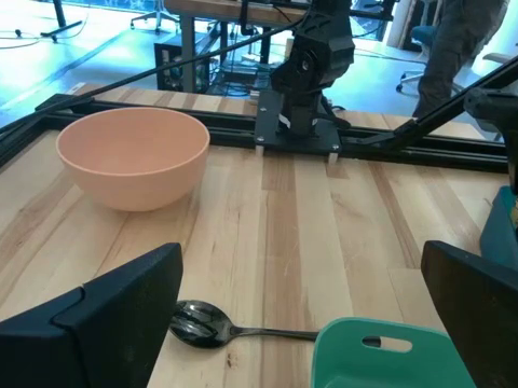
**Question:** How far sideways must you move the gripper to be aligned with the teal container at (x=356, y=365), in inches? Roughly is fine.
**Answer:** Right by 2in

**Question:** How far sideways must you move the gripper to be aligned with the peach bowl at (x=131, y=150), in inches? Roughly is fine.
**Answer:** Left by 7in

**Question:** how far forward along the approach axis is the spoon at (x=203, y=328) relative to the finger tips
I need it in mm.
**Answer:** 114mm

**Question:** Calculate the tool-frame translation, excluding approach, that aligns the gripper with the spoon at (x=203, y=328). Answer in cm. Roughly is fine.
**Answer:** Left by 6cm / down by 12cm

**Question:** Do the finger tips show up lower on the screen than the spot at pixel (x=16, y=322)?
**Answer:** Nope

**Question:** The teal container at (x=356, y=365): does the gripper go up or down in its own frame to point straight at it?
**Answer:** Down

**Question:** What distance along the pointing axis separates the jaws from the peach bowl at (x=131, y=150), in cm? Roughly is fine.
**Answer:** 31cm

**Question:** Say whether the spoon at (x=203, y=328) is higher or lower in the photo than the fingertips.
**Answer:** Lower

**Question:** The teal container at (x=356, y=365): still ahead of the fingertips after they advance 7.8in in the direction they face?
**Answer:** Nope

